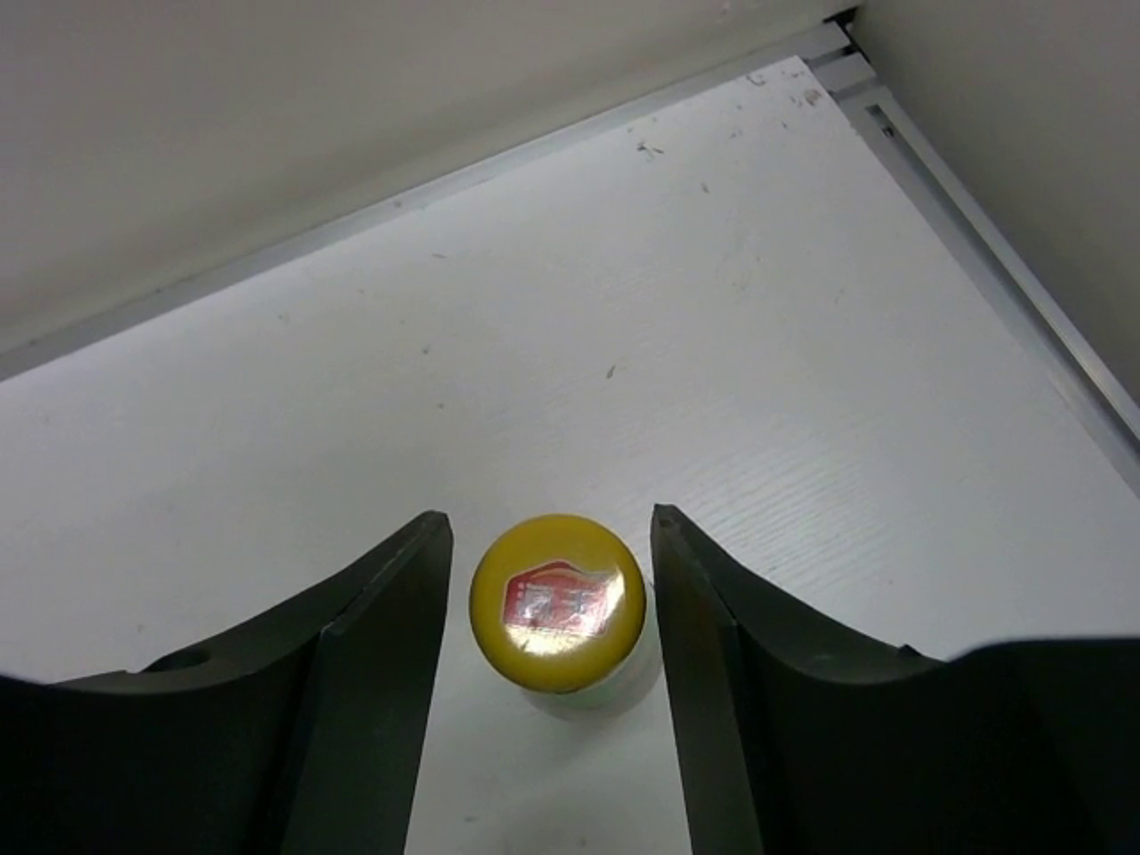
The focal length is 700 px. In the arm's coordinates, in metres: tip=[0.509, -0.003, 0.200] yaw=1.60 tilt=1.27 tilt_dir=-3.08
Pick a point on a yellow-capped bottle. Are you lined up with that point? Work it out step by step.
Yellow-capped bottle: at (563, 624)
Where the gripper would land if it went straight down: (549, 524)
Gap right in the image ≈ 0.005 m
Gap up in the image ≈ -0.023 m
Image right, in the arm's axes = (cos(yaw), sin(yaw)) = (cos(1.60), sin(1.60)) = (-0.029, 1.000)
Image up, in the arm's axes = (-sin(yaw), cos(yaw)) = (-1.000, -0.029)
Move = gap right × image right + gap up × image up = 0.005 × (-0.029, 1.000) + (-0.023) × (-1.000, -0.029) = (0.023, 0.006) m
Target = tip + move = (0.509, -0.003) + (0.023, 0.006) = (0.532, 0.003) m
Distance to move = √(0.023² + 0.006²) = 0.024 m
Lined up (within 0.02 m)? 0.024 ≥ 0.02, so no
